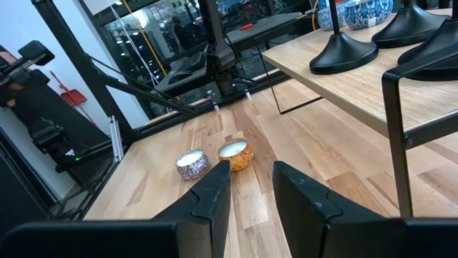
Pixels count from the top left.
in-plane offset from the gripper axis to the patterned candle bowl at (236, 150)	left: 0.007 meters / down: 0.121 meters
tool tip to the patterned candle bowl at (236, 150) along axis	0.272 meters
